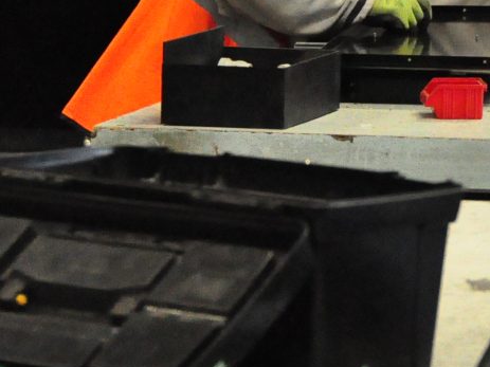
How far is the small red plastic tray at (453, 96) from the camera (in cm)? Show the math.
Edge pixels: (420, 97), (485, 97)
Real size ≈ 9.1 cm
Apparent size = 485 - 420 = 65 px
Focal length ≈ 3470 px
Distance from the camera = focal length * real size / apparent size = 3470 * 9.1 / 65 = 485.8 cm
